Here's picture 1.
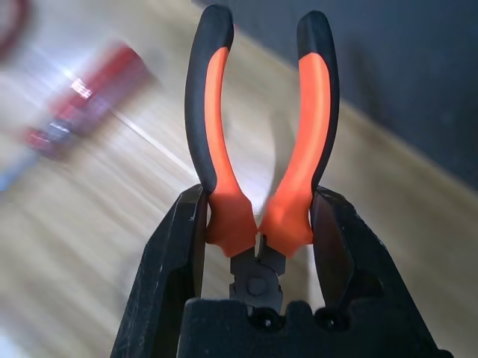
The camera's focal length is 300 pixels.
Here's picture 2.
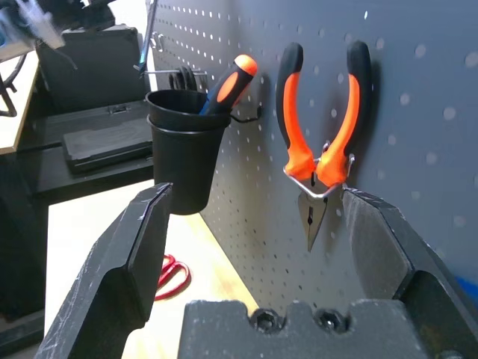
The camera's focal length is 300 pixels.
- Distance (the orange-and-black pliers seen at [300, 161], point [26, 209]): 761 mm.
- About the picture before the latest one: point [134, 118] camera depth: 201 mm.
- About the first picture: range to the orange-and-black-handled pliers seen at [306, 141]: 114 mm.
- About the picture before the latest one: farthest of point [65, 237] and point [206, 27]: Point [65, 237].
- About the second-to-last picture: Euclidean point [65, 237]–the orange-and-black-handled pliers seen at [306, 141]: 157 mm.
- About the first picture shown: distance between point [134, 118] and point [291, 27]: 118 mm.
